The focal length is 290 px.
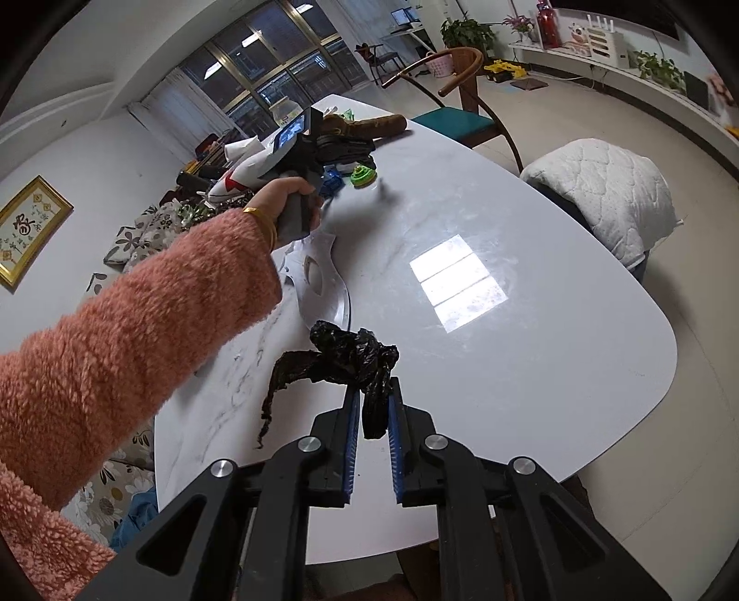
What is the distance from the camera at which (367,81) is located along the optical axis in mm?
3483

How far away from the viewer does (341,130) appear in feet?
1.452

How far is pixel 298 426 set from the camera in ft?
0.916

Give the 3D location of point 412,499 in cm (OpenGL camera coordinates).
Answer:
(1.1, -4.9, -6.7)

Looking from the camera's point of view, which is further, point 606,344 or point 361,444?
point 361,444

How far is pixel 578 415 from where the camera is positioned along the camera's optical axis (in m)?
0.162

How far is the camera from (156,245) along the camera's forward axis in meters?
1.722

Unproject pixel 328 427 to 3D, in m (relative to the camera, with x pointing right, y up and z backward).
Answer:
(-0.015, -0.036, -0.092)

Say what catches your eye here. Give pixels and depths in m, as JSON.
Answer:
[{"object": "pink fuzzy sleeve", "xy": [139, 333], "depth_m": 0.162}, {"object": "crumpled black plastic bag", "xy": [347, 356], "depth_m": 0.127}]

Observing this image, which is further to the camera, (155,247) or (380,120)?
(155,247)

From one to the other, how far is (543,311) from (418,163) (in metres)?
0.312

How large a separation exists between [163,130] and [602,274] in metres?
4.872

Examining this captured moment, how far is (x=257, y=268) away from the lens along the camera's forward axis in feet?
0.777

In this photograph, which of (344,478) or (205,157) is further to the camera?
(205,157)

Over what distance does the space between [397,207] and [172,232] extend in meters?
2.443

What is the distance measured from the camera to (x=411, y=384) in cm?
24.3

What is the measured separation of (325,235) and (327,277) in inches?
3.43

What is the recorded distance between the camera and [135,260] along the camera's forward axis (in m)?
1.509
